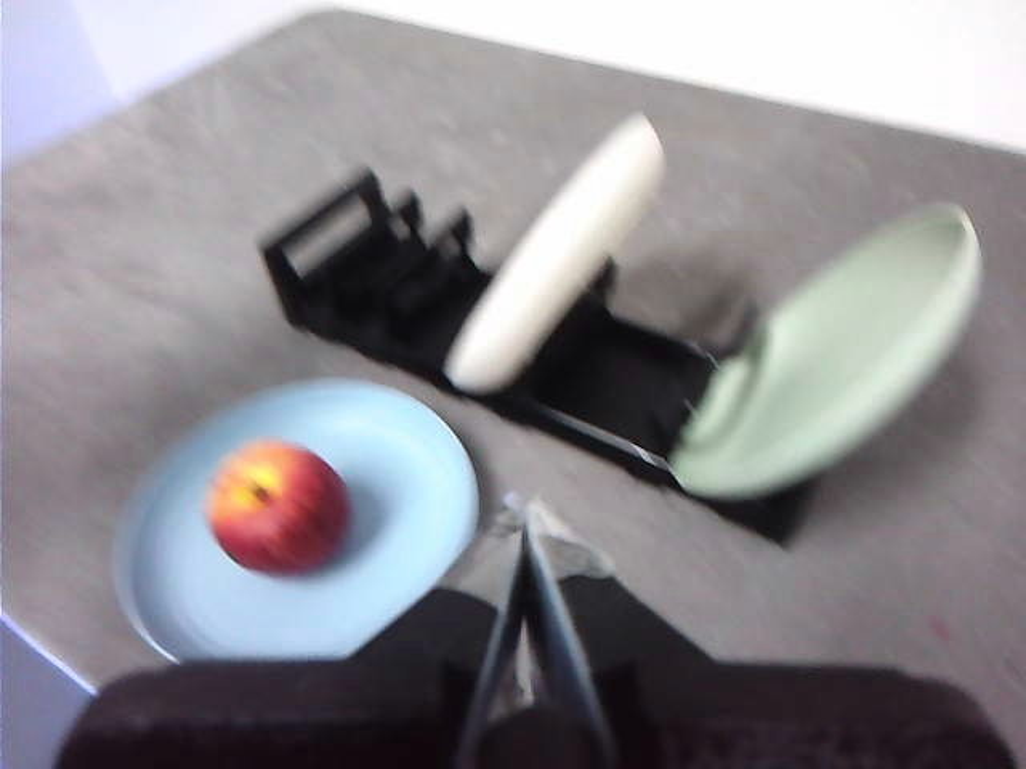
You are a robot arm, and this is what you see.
- Considering only width, is the apple narrow enough to pass between fingers opened to 130mm? (Y/N)
- Y
- Does the blue plate at 189,599 need to move down or up in the image so that it reaches the green plate at 860,337?
- up
- The apple at 279,516 needs to end up where the blue plate at 189,599 is; how far left/right, up/down and forward/back should it go by the camera's axes?
- 60mm left / 52mm down / 31mm forward
- In terms of the image's left and right, which way does the apple go to reach the green plate at 860,337?
- right
